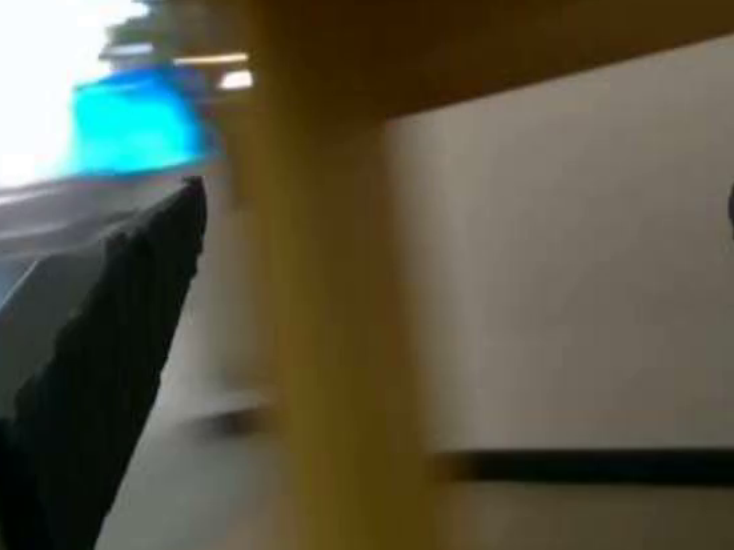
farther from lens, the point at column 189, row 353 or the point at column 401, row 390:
the point at column 189, row 353
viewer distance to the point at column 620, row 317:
1082 millimeters
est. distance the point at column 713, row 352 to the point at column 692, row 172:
224 millimeters
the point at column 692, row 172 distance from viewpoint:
986 millimeters
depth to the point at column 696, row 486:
1046 millimeters
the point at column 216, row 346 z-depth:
1816 millimeters
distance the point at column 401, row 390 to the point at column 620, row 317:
416 millimeters
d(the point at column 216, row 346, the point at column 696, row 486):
1228 millimeters
